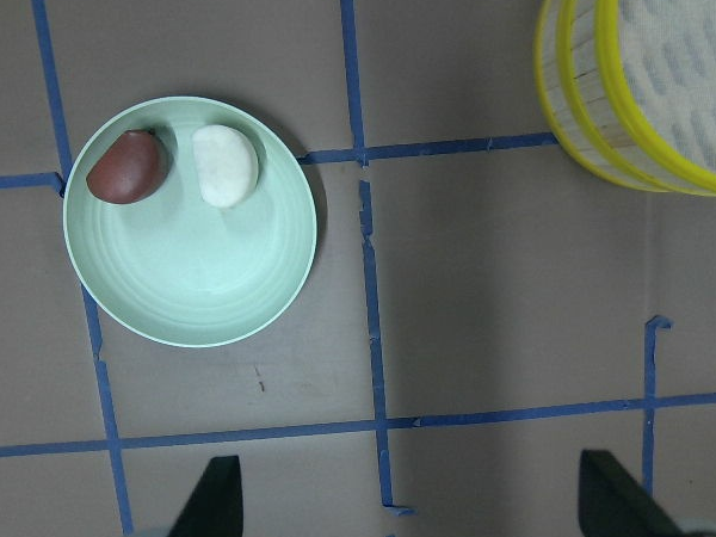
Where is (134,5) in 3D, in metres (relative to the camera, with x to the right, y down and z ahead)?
(-0.173, -0.203, 0.429)

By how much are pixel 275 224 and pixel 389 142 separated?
4.52 inches

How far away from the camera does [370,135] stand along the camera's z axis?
44.7 centimetres

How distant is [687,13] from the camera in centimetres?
34.6

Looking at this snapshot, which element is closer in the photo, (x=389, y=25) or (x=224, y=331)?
(x=389, y=25)

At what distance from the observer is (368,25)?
1.414 feet

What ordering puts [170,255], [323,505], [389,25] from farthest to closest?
1. [323,505]
2. [170,255]
3. [389,25]

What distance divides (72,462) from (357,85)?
41.6cm

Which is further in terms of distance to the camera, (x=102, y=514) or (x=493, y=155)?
(x=102, y=514)

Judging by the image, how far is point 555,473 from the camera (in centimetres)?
50.1

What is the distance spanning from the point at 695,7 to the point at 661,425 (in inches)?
13.54

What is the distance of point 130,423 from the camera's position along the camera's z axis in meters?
0.494

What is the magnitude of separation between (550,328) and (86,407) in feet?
1.354

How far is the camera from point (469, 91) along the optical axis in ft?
1.443

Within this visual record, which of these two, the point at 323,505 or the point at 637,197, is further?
the point at 323,505

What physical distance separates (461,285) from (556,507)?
0.231m

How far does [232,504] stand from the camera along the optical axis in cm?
13.8

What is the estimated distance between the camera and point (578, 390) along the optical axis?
48.6 centimetres

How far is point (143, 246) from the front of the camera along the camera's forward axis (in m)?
0.458

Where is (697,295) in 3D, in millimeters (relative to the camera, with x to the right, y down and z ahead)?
(290, 23, 469)

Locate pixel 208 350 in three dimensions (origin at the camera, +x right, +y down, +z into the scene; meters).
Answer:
(-0.130, 0.071, 0.481)

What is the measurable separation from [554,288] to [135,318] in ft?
1.150

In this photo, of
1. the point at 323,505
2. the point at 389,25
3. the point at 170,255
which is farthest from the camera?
the point at 323,505
